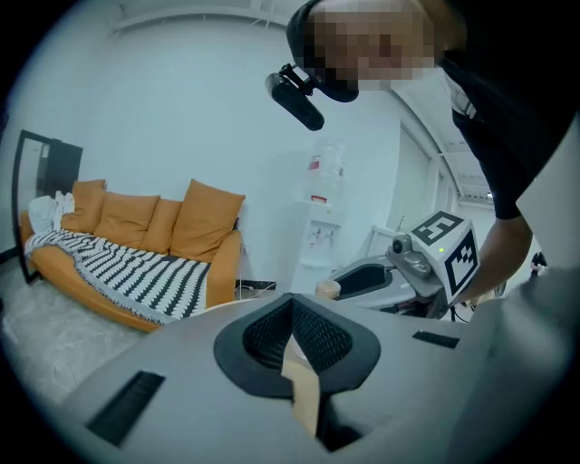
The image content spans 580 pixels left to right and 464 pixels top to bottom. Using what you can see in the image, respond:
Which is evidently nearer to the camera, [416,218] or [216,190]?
[216,190]

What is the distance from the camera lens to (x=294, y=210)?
3.902 ft

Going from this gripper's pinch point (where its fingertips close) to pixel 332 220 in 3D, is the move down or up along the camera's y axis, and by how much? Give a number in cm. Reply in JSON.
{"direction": "up", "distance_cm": 11.6}

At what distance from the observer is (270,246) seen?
118.9 cm

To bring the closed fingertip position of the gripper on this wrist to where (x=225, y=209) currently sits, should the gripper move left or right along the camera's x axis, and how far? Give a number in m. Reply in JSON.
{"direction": "left", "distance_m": 0.457}

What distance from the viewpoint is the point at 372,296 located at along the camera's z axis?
0.14 m

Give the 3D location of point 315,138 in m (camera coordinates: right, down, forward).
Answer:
(0.234, -0.849, 1.117)

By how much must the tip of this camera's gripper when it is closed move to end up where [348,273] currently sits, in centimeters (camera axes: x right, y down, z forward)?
(8.0, 1.3, 8.3)

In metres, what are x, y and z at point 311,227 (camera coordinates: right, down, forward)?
(0.139, -0.018, 0.906)

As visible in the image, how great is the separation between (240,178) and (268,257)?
0.72 m

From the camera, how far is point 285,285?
3.711ft

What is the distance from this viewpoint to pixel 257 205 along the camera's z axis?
1084 millimetres

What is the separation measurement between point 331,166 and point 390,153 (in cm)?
127.4

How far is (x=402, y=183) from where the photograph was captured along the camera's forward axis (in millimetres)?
1624

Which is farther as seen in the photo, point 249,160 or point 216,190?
point 249,160

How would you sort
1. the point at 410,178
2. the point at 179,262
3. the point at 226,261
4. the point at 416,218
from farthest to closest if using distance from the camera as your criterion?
the point at 416,218 → the point at 410,178 → the point at 179,262 → the point at 226,261

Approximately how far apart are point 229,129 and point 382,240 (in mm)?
1861

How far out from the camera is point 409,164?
63.72 inches

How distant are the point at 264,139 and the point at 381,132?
1.52m

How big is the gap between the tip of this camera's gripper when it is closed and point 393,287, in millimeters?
116

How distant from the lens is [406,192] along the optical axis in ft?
5.54

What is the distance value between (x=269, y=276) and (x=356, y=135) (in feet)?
5.73

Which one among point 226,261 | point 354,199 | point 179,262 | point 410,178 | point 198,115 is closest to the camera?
point 226,261

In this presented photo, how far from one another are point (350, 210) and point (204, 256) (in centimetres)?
137.7

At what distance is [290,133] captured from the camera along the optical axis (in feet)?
3.42

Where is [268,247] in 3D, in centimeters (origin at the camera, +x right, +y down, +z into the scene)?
(-19.2, 16.1, 118.3)

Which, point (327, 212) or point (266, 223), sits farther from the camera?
point (266, 223)
